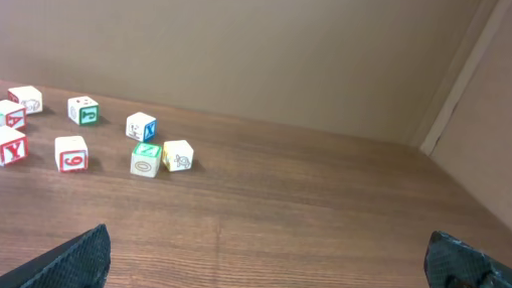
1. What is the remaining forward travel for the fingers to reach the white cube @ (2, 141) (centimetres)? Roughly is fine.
24 cm
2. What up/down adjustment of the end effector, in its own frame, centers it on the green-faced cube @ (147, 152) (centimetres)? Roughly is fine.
13 cm down
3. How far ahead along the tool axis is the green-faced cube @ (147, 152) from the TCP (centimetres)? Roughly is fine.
28 cm
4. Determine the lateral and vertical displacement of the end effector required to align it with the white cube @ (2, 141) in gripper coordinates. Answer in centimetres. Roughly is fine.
29 cm to the left, 9 cm down
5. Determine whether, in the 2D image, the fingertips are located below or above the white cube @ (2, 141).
below
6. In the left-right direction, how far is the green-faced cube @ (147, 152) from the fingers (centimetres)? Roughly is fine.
15 cm to the left
